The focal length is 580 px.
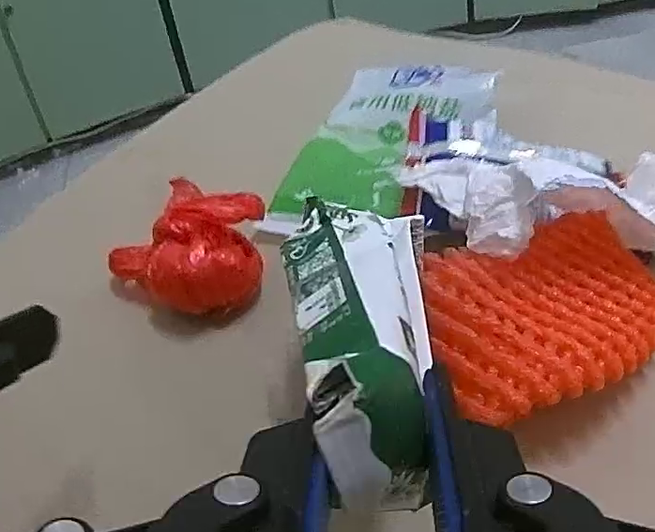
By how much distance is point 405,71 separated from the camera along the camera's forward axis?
1.220ft

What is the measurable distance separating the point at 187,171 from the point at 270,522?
0.340m

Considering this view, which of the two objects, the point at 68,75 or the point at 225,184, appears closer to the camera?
the point at 225,184

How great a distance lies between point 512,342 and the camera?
0.638 ft

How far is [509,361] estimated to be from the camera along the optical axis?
0.621 feet

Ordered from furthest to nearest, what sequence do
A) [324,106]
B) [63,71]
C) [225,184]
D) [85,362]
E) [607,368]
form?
[63,71] > [324,106] > [225,184] > [85,362] > [607,368]

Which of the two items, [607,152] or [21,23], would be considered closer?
[607,152]

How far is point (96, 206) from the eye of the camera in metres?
0.383

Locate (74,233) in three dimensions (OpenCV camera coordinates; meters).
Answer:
(-0.172, -0.020, 0.365)

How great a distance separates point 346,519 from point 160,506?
0.250 ft

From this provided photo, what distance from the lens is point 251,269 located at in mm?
276

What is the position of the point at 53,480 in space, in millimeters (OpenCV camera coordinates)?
(-125, 98, 228)

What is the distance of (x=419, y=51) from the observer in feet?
1.562

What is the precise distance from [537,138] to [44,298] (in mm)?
325

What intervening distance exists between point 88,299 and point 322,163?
160 mm

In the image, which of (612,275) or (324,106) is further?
(324,106)

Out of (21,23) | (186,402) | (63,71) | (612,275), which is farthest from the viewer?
(63,71)

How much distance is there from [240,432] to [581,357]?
139mm

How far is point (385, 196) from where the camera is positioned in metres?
0.313

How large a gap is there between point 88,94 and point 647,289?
158.0 centimetres

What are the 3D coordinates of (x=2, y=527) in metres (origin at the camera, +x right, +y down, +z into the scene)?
(-0.149, 0.120, 0.212)

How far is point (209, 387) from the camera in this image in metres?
0.255

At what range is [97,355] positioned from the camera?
0.920 feet
